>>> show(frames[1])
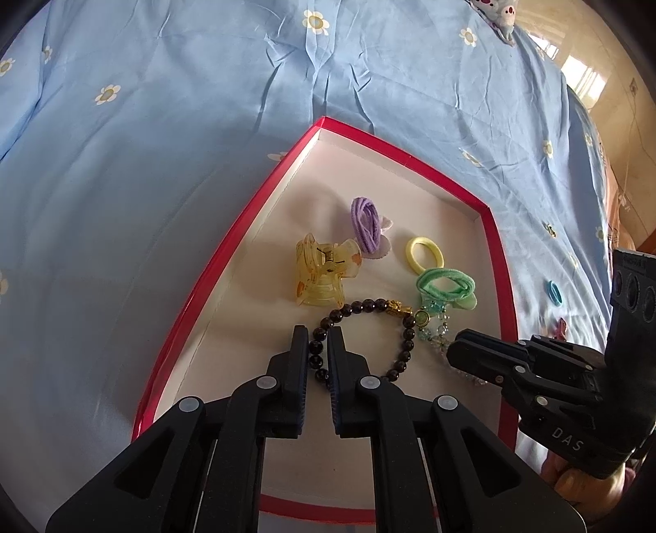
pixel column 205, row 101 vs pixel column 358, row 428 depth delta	0.18 metres
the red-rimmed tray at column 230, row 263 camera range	0.13 metres
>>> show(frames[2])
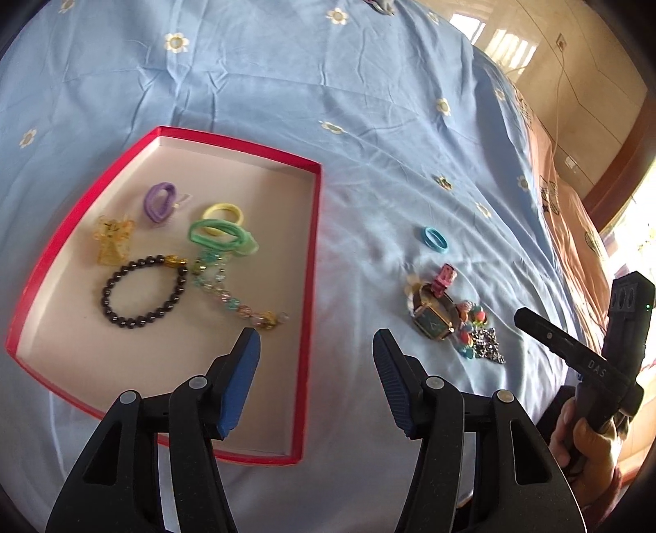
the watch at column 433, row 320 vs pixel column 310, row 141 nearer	the watch at column 433, row 320
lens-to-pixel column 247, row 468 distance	0.11 metres
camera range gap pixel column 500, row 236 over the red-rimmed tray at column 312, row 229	0.13 metres
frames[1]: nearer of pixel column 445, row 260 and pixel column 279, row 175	pixel column 279, row 175
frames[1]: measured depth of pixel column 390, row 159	0.24 metres
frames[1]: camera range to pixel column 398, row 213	0.21 metres
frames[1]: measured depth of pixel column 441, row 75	0.31 metres
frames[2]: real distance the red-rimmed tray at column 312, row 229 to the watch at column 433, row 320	0.13 metres
